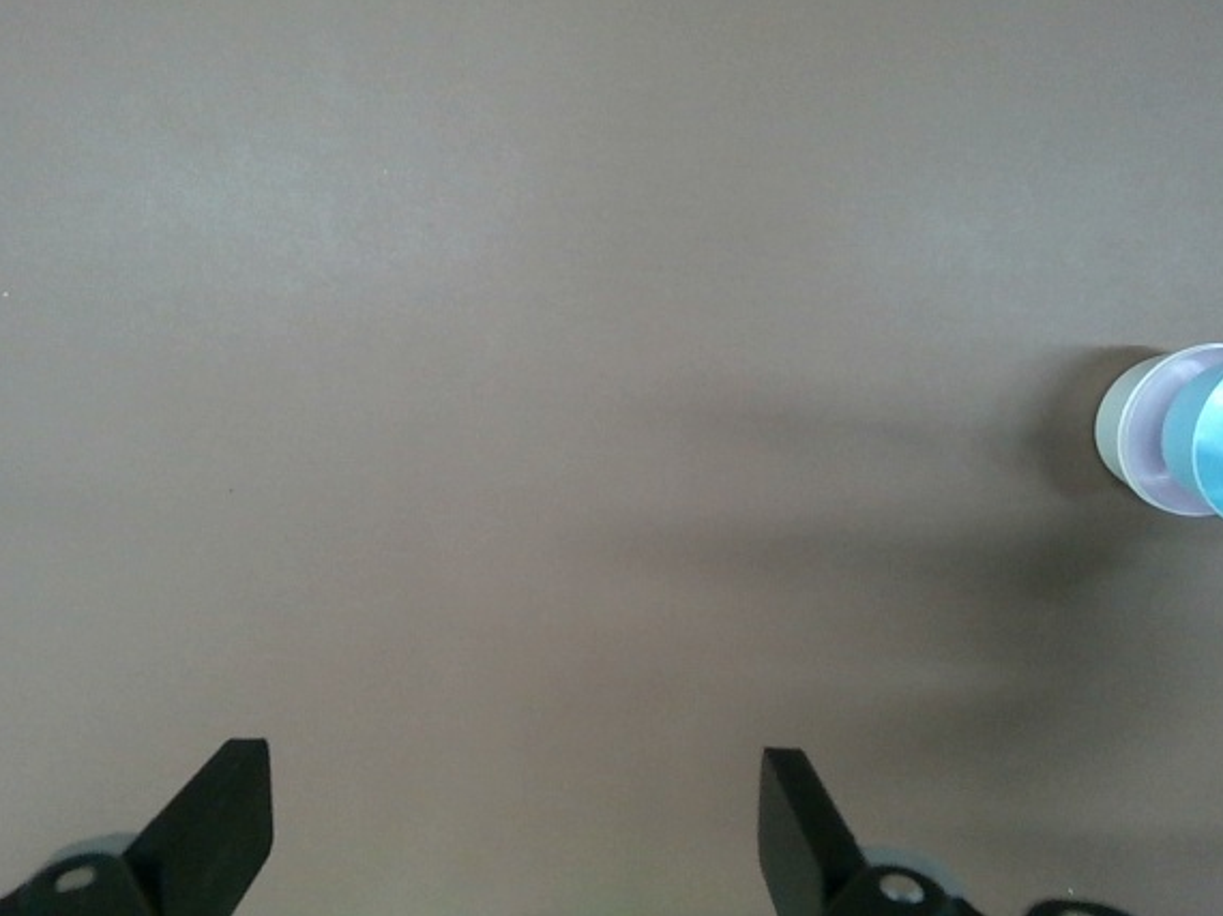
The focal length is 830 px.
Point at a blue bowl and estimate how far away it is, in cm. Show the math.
Pixel: (1209, 417)
Edges: (1205, 370), (1205, 500)
Apparent size = 500 − 370 = 130 px
Real size ≈ 8.6 cm
Depth = focal length × real size / apparent size = 830 × 8.6 / 130 = 54.9 cm
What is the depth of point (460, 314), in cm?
59.2
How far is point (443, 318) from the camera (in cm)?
59.3
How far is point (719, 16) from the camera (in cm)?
55.4
